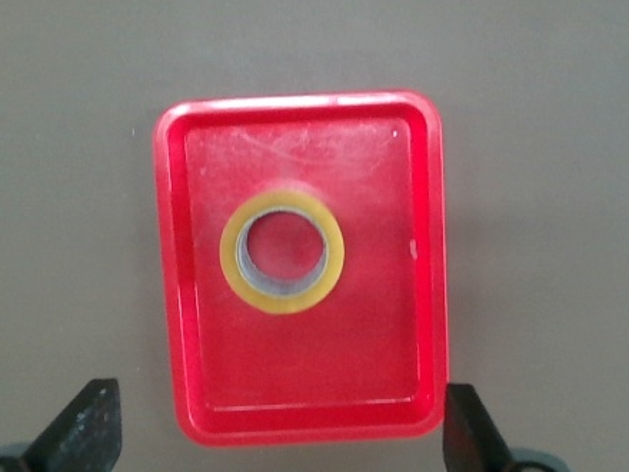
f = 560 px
| depth of the point at (541, 230) (centimetres) | 54.2 |
| the point at (306, 193) depth estimate (centimetres) | 53.9 |
| range to the point at (486, 333) (centimetres) | 56.1 |
| distance from camera to the point at (265, 428) (centimetres) | 55.8 |
| point-to-point distance the point at (541, 230)–the point at (569, 311) (centimetres) | 8.8 |
| the point at (486, 333) to the point at (212, 318) dist (centimetres) | 27.6 |
| the point at (569, 311) range from camera (centimetres) | 55.6 |
